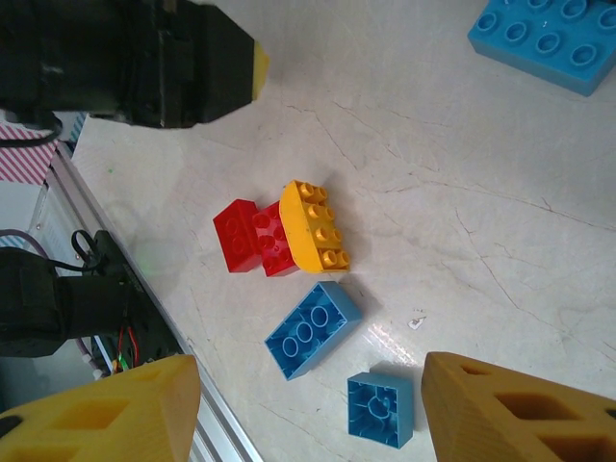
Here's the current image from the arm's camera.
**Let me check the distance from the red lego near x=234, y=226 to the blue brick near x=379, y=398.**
158 millimetres

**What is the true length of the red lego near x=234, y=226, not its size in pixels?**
53 millimetres

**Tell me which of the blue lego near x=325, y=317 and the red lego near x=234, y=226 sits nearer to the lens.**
The blue lego

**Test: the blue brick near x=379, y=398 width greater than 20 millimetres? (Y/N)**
Y

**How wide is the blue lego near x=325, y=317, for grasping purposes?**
36 millimetres

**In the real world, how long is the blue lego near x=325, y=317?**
67 millimetres

